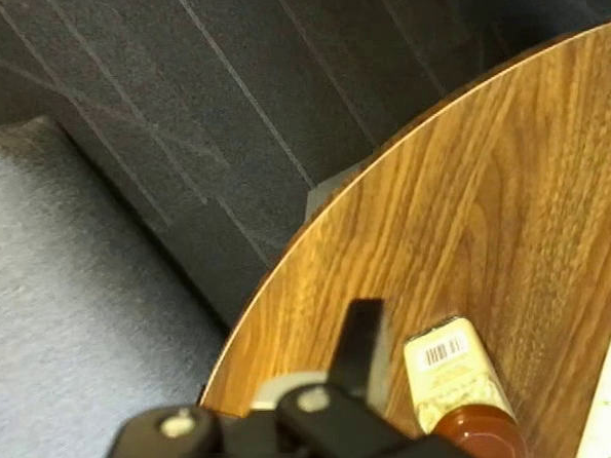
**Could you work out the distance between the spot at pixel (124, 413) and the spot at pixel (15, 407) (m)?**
0.15 m.

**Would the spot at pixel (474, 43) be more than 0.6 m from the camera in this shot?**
Yes.

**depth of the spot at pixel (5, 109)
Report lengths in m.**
1.47 m.

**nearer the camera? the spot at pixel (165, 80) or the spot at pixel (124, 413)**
The spot at pixel (124, 413).

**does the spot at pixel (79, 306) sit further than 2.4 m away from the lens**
No.

